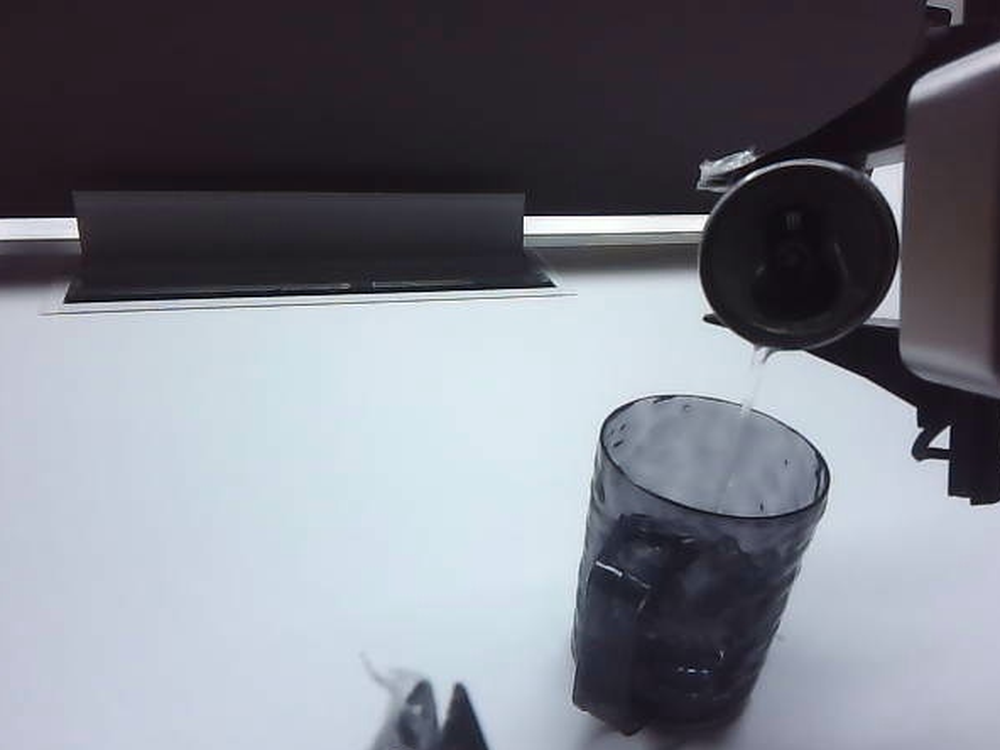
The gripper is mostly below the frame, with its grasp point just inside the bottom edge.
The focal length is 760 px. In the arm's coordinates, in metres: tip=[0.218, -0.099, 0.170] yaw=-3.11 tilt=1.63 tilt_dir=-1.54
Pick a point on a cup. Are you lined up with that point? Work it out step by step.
Cup: pixel (700, 566)
Where the gripper would land if lowered vertically: below the picture
Error right in the picture ~ 0.069 m
Error up in the picture ~ 0.123 m
Picture right, in the arm's axes = (cos(yaw), sin(yaw)) = (cos(-3.11), sin(-3.11)) = (-1.000, -0.032)
Picture up, in the arm's axes = (-sin(yaw), cos(yaw)) = (0.032, -1.000)
Move = error right * picture right + error up * picture up = 0.069 * (-1.000, -0.032) + 0.123 * (0.032, -1.000) = (-0.065, -0.125) m
New position = tip + move = (0.218, -0.099) + (-0.065, -0.125) = (0.153, -0.224) m
Length of the move = sqrt((-0.065)**2 + (-0.125)**2) = 0.141 m
Lined up (within 0.02 m)? 0.141 >= 0.02, so no
